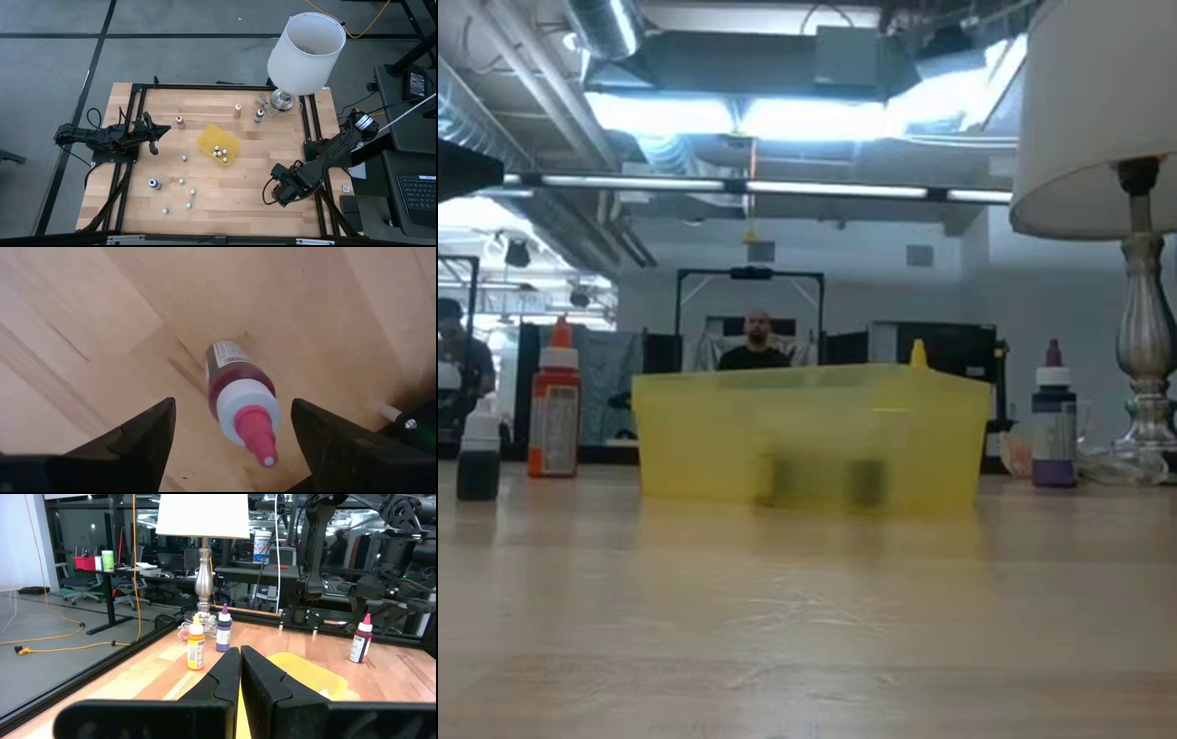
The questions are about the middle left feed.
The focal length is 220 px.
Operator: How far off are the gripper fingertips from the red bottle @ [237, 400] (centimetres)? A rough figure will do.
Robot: 3cm
